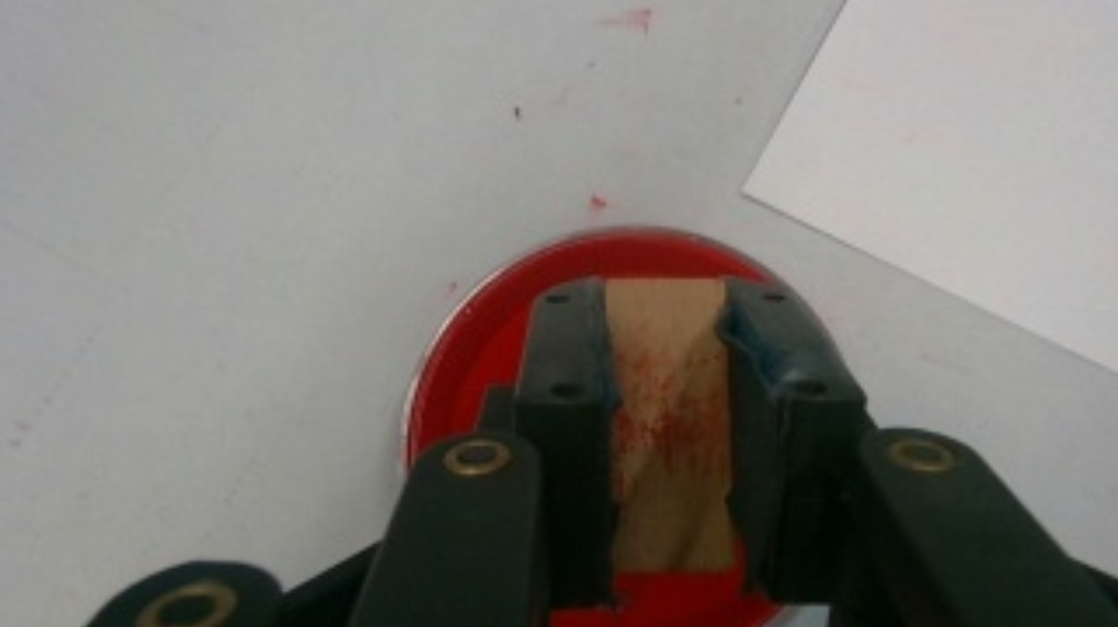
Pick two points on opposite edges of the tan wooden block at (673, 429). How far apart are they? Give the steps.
Real size: about 4.2 cm
Endpoints: (669, 278), (677, 574)
Size in the image = sqrt((677 - 669)^2 + (574 - 278)^2) = 296 px
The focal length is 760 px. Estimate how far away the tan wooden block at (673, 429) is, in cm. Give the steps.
Distance from the camera = focal length * real size / size in the image = 760 * 4.2 / 296 = 10.8 cm
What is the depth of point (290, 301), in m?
0.156
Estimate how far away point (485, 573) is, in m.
0.063
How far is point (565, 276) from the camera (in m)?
0.140
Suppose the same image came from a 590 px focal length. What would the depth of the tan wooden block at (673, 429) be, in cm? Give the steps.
Distance from the camera = focal length * real size / size in the image = 590 * 4.2 / 296 = 8.4 cm
